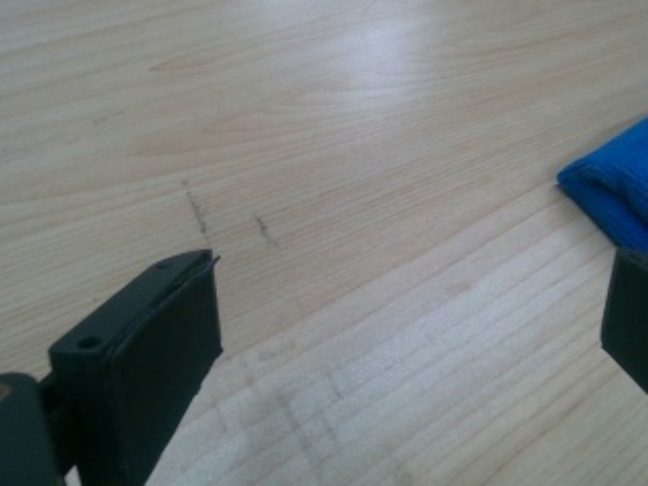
[INFO] range the point at column 529, row 33 to the point at column 442, row 102 (metres): 0.090
[INFO] measured depth of the point at column 570, row 333 (metres): 0.150
[INFO] camera depth of the point at column 442, row 102 (metres): 0.218
[INFO] the point at column 430, row 175 depth value (metres): 0.192
[INFO] depth to the point at column 426, row 312 (metres): 0.156
[INFO] estimated depth of the point at column 529, row 33 (metres): 0.252
[INFO] farther from viewpoint the point at column 152, row 406 vs the point at column 181, row 96: point at column 181, row 96
